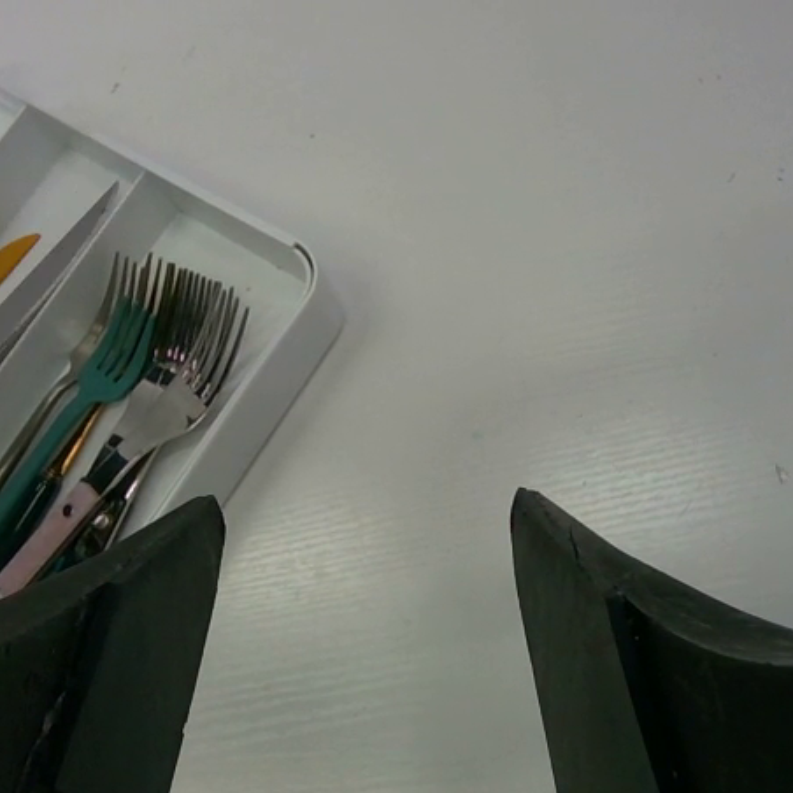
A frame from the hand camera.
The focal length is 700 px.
> Which way must you shift to be aligned with the orange knife: left or right? Reply in plain English.
Left, that's it.
> Should the end effector go left or right so it's aligned with the teal fork? Reply in plain English.
Hmm, left.
> What is the forward (approach-axis) distance from the jaw tips to the teal fork? (in cm) Reply in plain English.
13.3 centimetres.
> In which direction and by how much should the end effector translate sideways to align with the tray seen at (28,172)? (in cm) Reply in plain English.
17.2 centimetres left, approximately.
